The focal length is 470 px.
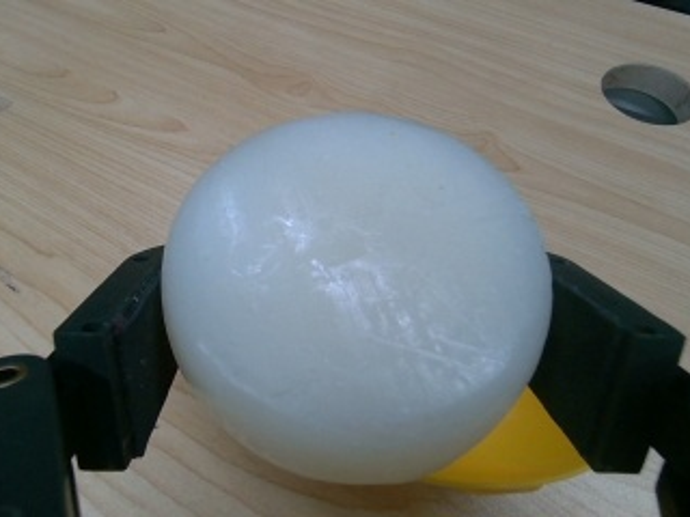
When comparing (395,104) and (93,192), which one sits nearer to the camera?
(93,192)

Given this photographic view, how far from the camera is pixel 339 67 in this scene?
10.90 inches

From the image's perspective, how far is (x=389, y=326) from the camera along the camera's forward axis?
6.7 centimetres

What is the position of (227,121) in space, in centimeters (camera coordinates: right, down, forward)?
(-6.4, -7.5, 25.1)

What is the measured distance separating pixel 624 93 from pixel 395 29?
0.461 ft

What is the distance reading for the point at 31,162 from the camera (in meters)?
0.23

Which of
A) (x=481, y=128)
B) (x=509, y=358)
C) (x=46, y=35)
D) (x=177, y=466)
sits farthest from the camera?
(x=46, y=35)

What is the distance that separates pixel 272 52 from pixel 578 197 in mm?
189

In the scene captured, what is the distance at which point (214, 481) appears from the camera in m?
0.16

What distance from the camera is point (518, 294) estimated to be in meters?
0.07

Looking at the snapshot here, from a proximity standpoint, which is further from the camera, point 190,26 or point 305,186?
point 190,26

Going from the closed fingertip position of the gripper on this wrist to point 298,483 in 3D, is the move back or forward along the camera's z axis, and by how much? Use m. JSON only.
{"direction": "forward", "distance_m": 0.050}

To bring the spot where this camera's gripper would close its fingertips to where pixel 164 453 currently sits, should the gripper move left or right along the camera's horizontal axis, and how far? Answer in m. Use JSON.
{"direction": "left", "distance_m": 0.064}

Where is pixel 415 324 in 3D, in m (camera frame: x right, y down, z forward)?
(0.010, 0.009, 0.067)

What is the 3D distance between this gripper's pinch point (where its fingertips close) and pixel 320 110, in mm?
170

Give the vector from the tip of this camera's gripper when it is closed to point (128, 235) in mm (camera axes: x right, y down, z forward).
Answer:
(-100, -17, 99)

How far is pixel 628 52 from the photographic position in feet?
0.96

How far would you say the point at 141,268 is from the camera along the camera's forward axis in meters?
0.08

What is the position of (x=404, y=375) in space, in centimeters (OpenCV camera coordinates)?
(0.8, 1.6, 6.5)

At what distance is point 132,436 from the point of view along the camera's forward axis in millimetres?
70

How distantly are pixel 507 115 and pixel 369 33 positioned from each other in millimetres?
101

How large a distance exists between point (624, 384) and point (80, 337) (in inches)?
3.13

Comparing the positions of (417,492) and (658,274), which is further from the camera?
(658,274)

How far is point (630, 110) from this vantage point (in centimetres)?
28.2

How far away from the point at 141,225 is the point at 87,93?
0.346 feet

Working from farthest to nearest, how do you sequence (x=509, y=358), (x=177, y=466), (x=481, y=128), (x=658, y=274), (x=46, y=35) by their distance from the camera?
(x=46, y=35), (x=481, y=128), (x=658, y=274), (x=177, y=466), (x=509, y=358)

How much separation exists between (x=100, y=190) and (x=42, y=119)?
2.73 inches
